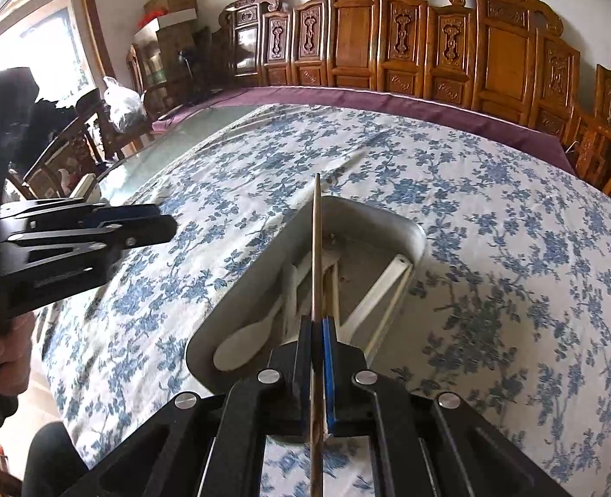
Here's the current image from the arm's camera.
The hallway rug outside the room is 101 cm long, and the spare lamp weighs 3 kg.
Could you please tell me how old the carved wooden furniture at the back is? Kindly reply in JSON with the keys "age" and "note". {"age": null, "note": "The photo can't show how old the furniture is."}
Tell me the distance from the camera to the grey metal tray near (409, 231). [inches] 9.2
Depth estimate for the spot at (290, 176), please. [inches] 15.9
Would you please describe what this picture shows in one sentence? A black gripper holds a thin wooden stick over a table with a blue-and-white floral cloth, where a grey tray holds several utensils, with another gripper at the left and carved wooden furniture behind.
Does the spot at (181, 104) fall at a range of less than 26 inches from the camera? No.
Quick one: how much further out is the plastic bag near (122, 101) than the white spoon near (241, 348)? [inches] 42.4
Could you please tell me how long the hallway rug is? 101 cm long
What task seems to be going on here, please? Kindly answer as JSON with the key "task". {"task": "Using a gripper to move a thin wooden stick, possibly a chopstick, into or out of a container of utensils"}
